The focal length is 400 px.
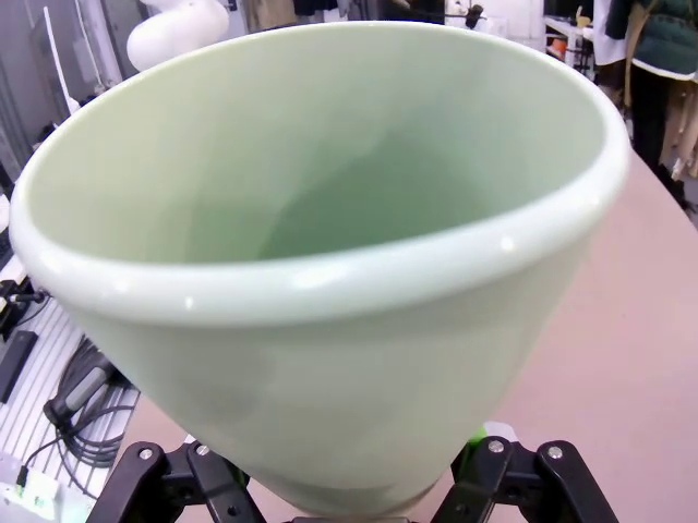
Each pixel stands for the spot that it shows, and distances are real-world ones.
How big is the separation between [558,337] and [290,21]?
3678mm

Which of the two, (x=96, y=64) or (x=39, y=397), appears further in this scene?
(x=96, y=64)

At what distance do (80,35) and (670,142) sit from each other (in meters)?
3.933

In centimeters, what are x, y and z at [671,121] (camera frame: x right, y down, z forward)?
(159.2, -77.3, 140.4)

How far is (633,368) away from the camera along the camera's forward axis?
25.8 cm

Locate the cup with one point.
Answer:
(328,328)

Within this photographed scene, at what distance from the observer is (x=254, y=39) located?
9.9 cm

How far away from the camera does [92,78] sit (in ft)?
7.843

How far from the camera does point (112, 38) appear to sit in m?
3.241

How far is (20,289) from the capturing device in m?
0.583

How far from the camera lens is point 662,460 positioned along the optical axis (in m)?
0.200

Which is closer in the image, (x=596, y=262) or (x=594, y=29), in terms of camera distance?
(x=596, y=262)

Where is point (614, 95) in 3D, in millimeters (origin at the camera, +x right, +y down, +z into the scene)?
(1368, -943, 1594)

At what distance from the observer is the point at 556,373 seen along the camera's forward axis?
27.1 centimetres

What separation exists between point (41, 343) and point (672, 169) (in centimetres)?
254.4

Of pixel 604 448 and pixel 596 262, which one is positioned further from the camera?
pixel 596 262

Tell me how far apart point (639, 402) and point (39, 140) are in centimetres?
310.2

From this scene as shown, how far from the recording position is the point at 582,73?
6.744 ft
